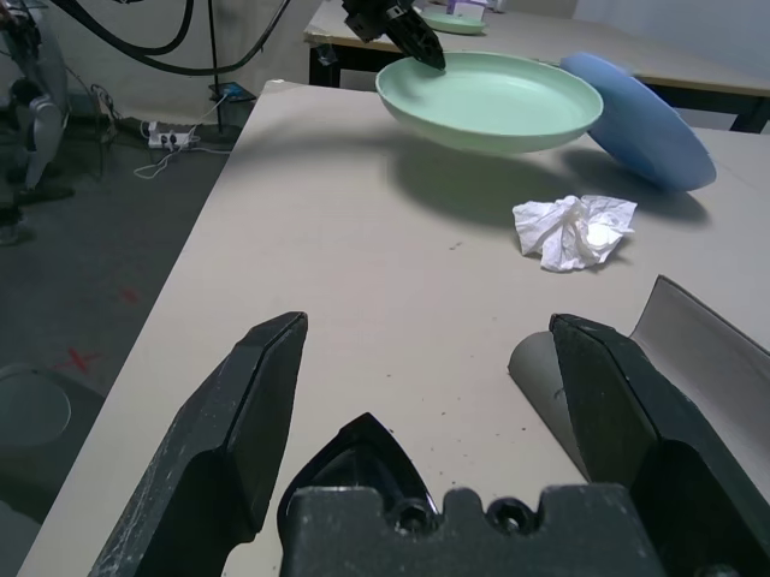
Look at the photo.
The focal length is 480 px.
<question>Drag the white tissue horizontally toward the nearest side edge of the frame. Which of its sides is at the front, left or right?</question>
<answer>Right</answer>
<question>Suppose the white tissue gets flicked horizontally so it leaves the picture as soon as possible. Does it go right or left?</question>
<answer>Right</answer>
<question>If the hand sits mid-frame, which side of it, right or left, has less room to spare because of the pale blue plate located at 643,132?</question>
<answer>Right</answer>
